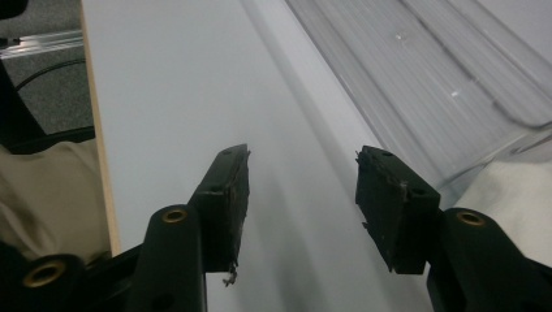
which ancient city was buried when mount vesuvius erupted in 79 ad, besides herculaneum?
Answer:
pompeii was buried by that eruption.
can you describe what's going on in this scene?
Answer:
a black two-fingered gripper is open over a white worktop, with nothing between its jaws. there's a clear ribbed plastic item and some white cloth on the right, and beige fabric and a grey floor past the table's edge on the left.
Check whether the point at [210, 150] lies at a greater depth than the point at [547, 98]. Write 1 for yes and 0 for no.
Answer:
0
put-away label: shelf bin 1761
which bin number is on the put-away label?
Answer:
the label says bin 1761.
I'm trying to tell which is farther from the camera, the point at [451, 185] or the point at [458, 35].
Answer:
The point at [458, 35] is the farther one.
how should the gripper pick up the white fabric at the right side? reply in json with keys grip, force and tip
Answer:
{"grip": "pinch a raised fold", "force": "gentle but firm", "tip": "lift slowly so it doesn't snag on anything nearby"}
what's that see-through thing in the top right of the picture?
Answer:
a clear ribbed plastic tray
